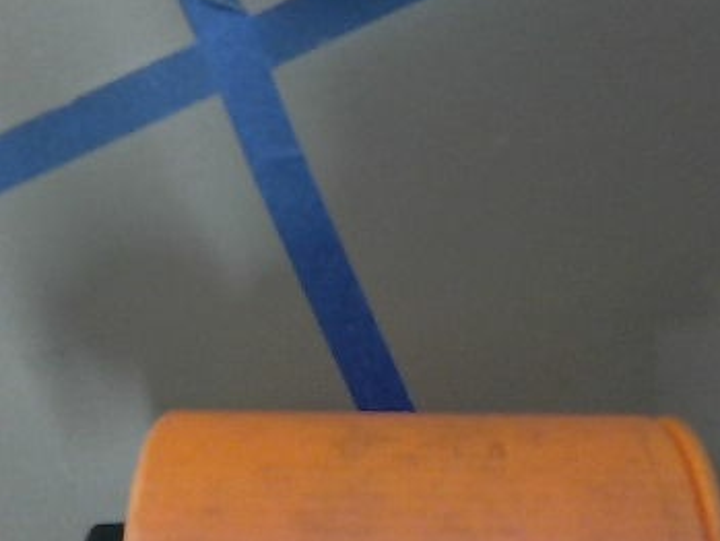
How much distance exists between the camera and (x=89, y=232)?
0.185 m

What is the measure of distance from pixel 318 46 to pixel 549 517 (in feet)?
0.309

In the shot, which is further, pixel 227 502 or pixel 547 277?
pixel 547 277

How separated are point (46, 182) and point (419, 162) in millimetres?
73

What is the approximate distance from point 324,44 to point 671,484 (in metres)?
0.097

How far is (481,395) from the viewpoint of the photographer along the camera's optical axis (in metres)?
0.190

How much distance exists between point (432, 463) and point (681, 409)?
0.072 metres

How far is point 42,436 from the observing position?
0.634 feet

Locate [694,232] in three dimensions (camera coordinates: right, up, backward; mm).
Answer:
(63, 7, -183)

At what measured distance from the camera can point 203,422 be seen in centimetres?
15.1

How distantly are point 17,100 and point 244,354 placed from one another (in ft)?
0.218

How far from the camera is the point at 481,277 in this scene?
0.185 metres

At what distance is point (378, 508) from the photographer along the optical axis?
0.443 ft

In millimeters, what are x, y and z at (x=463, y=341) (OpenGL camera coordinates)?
(20, -14, -188)

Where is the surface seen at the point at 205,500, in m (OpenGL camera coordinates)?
(-0.022, -0.032, -0.136)

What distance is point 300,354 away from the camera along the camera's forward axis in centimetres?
18.9

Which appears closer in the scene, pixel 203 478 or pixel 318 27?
pixel 203 478

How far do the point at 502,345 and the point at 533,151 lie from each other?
0.125 ft

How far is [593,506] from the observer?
135 mm

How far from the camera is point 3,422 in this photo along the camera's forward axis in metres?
0.193

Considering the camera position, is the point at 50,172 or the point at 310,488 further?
the point at 50,172
